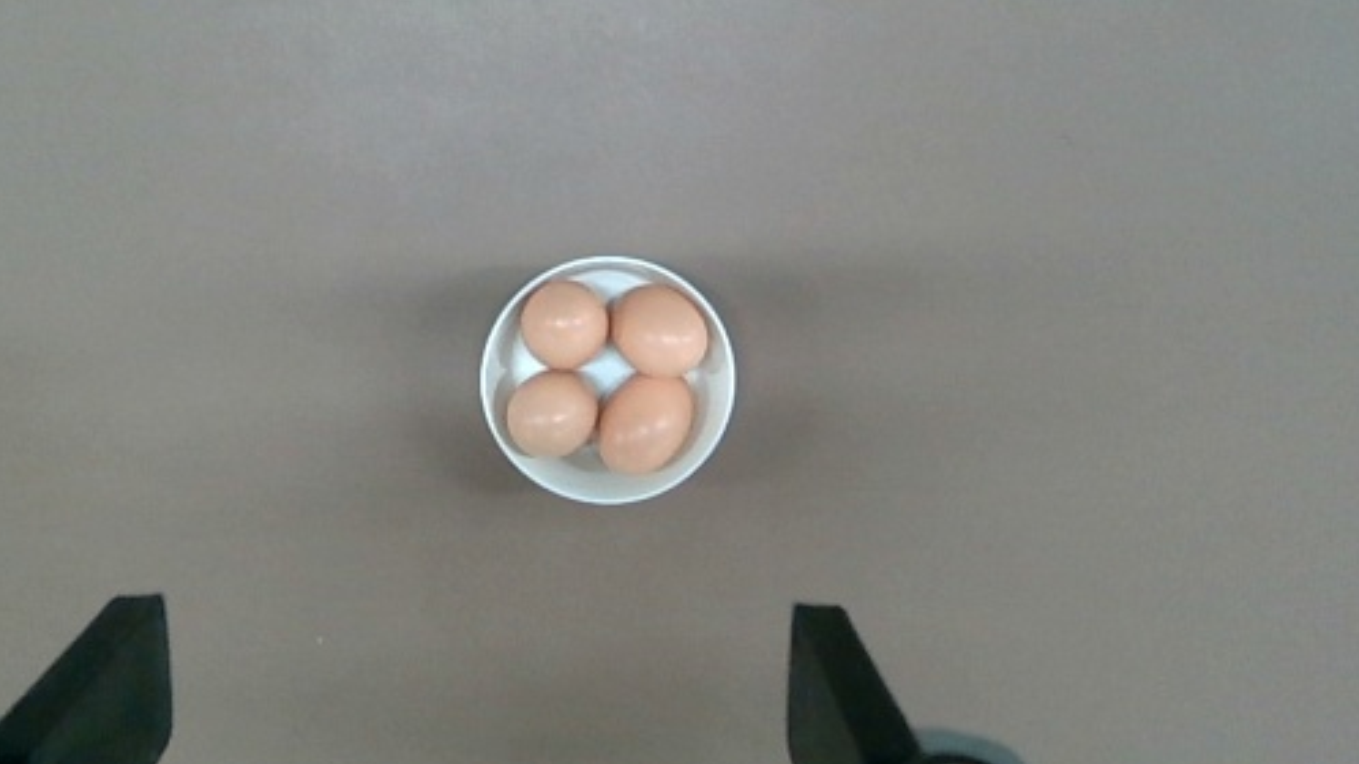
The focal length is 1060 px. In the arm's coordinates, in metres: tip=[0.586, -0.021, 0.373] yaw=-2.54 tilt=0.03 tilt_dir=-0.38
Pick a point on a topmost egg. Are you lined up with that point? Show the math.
Topmost egg: at (566, 312)
Where the gripper would land: (541, 307)
Offset right in the image: about 0.011 m
Offset up in the image: about -0.002 m
Image right, in the arm's axes = (cos(yaw), sin(yaw)) = (cos(-2.54), sin(-2.54)) = (-0.824, -0.566)
Image up, in the arm's axes = (-sin(yaw), cos(yaw)) = (0.566, -0.824)
Move = offset right * image right + offset up * image up = 0.011 * (-0.824, -0.566) + (-0.002) * (0.566, -0.824) = (-0.010, -0.005) m
New position = tip + move = (0.586, -0.021) + (-0.010, -0.005) = (0.576, -0.026) m
Length of the move = sqrt((-0.010)^2 + (-0.005)^2) = 0.011 m
Lined up (within 0.02 m)? 0.011 < 0.02, so yes
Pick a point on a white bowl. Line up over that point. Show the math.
White bowl: at (579, 476)
Where the gripper would land: (541, 307)
Offset right in the image: about 0.017 m
Offset up in the image: about -0.085 m
Image right, in the arm's axes = (cos(yaw), sin(yaw)) = (cos(-2.54), sin(-2.54)) = (-0.824, -0.566)
Image up, in the arm's axes = (-sin(yaw), cos(yaw)) = (0.566, -0.824)
Move = offset right * image right + offset up * image up = 0.017 * (-0.824, -0.566) + (-0.085) * (0.566, -0.824) = (-0.062, 0.060) m
New position = tip + move = (0.586, -0.021) + (-0.062, 0.060) = (0.524, 0.039) m
Length of the move = sqrt((-0.062)^2 + 0.060^2) = 0.086 m
Already lined up (within 0.02 m)? 0.086 >= 0.02, so no
